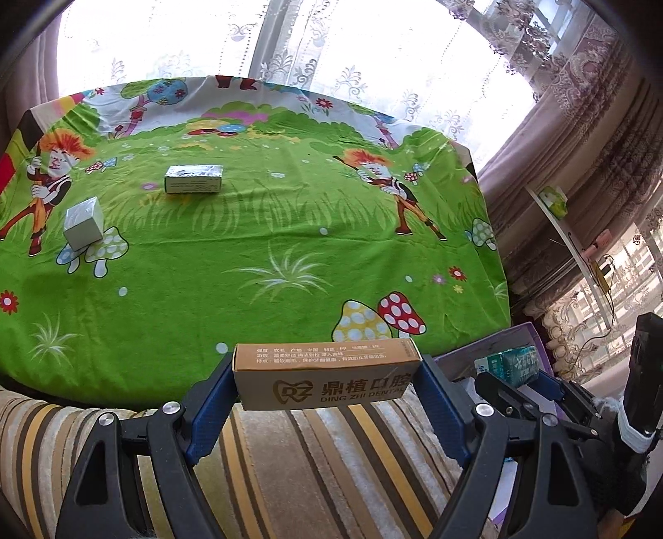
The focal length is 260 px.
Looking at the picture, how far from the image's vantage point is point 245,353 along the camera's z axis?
9.3cm

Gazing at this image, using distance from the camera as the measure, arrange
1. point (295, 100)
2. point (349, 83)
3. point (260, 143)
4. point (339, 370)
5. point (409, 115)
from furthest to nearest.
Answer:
point (409, 115), point (349, 83), point (295, 100), point (260, 143), point (339, 370)

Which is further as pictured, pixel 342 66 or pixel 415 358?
pixel 342 66

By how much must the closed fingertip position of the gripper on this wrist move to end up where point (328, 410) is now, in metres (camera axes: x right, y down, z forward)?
(0.001, 0.047, 0.025)

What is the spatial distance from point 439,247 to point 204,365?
0.359 metres

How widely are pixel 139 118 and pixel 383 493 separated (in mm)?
660

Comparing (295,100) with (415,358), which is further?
(295,100)

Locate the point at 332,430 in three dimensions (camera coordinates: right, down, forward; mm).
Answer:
(3, 89, 140)

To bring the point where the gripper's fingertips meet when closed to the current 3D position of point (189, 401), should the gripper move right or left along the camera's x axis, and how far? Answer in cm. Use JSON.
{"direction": "left", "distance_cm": 4.6}

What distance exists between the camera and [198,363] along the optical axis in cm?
17.9

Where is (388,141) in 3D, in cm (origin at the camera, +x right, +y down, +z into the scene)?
(15.1, -36.0, 54.7)

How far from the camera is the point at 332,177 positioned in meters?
0.385

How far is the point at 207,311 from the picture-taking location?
205 mm

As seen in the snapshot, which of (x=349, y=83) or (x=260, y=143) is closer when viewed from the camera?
(x=260, y=143)

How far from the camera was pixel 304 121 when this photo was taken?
1.572 ft

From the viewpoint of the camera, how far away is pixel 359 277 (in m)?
0.282

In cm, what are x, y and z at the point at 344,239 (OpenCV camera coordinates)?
(2.2, -5.7, 30.8)

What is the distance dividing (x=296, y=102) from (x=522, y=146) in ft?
2.690

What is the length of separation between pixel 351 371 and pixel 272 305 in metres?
0.146

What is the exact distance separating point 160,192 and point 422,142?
1.787 ft

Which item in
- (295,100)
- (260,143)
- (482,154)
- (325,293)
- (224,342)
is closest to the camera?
(224,342)

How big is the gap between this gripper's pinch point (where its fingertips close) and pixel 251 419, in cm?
6.8

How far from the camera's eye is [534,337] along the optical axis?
13.70 inches

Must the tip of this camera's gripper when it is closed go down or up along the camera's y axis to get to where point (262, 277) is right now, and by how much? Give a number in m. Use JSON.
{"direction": "up", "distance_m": 0.044}

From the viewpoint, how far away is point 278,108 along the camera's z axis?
467 mm

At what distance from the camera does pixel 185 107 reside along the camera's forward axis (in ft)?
1.282

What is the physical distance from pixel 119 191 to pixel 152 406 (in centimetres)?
27.3
